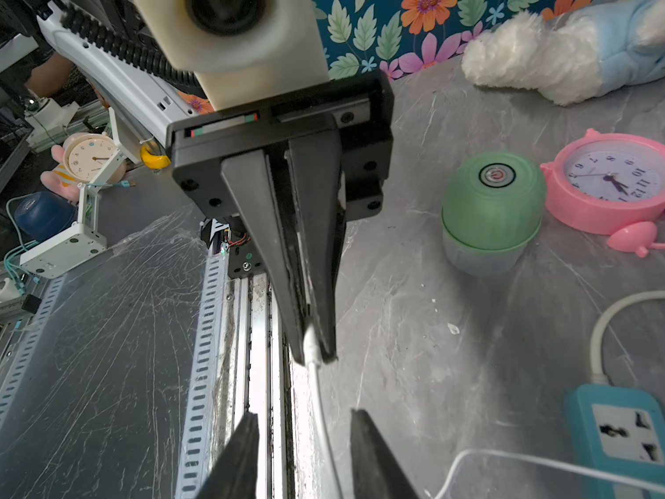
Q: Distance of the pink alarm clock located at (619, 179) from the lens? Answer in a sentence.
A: In camera coordinates, the pink alarm clock located at (619, 179) has a depth of 31.5 cm.
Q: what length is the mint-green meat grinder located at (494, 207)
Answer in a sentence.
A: The actual length of the mint-green meat grinder located at (494, 207) is close to 12.5 cm.
